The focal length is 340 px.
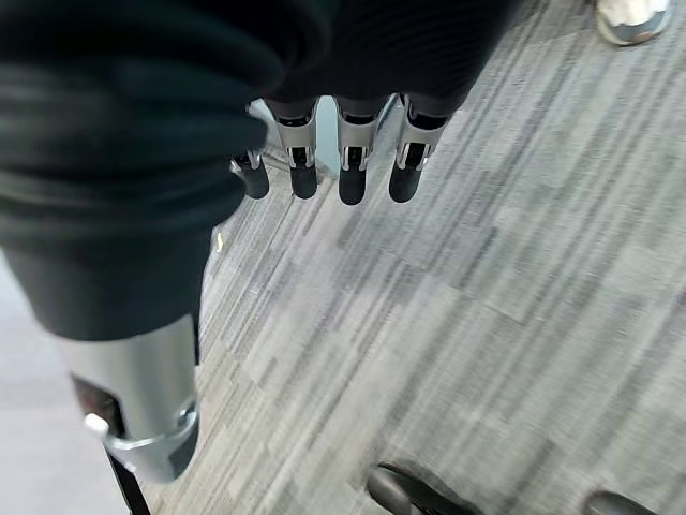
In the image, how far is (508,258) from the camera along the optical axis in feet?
1.956

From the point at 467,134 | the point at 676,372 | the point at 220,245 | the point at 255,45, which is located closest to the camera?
the point at 255,45

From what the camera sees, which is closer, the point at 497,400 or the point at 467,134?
the point at 497,400

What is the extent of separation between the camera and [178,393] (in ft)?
0.263

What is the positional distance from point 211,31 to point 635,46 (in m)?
0.837

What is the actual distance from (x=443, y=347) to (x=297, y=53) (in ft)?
2.049

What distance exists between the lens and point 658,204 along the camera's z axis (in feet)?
1.651

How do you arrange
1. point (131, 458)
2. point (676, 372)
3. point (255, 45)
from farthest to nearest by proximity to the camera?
point (676, 372) > point (131, 458) > point (255, 45)

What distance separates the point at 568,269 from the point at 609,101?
1.016 feet

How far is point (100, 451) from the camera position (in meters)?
1.108

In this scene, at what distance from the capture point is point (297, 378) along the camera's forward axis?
2.588 feet

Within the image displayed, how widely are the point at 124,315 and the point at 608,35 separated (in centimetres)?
86.0

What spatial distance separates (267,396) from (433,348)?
0.427 m

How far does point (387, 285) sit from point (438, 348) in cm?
16.3

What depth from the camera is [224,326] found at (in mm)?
979

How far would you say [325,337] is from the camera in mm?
772

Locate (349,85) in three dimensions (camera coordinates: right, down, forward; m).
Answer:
(0.006, -0.044, 0.080)

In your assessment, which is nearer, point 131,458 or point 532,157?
point 131,458

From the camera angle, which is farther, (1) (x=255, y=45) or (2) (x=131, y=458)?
(2) (x=131, y=458)

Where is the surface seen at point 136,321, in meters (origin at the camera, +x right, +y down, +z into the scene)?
(-0.038, 0.010, 0.068)

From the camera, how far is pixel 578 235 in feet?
1.800

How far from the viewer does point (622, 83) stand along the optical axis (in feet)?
1.889

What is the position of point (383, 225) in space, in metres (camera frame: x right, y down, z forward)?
(0.127, -0.106, 0.759)
